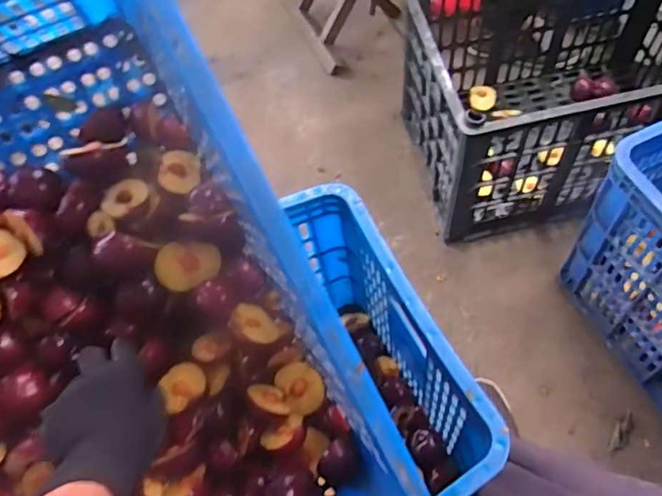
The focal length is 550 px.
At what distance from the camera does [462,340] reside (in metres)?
0.897

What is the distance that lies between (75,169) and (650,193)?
612mm

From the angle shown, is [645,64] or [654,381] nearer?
[654,381]

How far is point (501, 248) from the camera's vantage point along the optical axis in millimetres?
954

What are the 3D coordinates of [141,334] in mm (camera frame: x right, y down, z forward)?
(-189, 88, 562)

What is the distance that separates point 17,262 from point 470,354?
64.8 centimetres

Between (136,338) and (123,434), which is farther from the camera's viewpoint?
(136,338)

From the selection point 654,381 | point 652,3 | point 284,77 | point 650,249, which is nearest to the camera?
point 650,249

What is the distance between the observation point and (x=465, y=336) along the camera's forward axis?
2.951 ft

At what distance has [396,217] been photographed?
1.017 metres

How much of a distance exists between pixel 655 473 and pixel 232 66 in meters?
1.113

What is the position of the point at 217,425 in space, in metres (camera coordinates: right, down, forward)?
(-0.114, 0.183, 0.562)

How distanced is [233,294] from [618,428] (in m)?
0.601

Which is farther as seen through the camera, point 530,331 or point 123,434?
point 530,331

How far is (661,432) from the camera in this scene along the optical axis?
755mm

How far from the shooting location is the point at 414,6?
0.826m

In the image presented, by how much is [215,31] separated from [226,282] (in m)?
0.949

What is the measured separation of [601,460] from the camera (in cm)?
74.1

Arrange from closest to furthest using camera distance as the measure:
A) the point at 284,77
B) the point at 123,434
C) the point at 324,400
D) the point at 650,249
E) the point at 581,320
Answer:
the point at 123,434, the point at 324,400, the point at 650,249, the point at 581,320, the point at 284,77

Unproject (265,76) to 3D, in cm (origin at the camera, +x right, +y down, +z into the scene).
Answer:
(-13.8, -37.2, 121.4)

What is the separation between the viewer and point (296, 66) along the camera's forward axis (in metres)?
1.203

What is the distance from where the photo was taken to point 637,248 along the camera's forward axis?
68.6cm

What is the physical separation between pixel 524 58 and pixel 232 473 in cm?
91.1
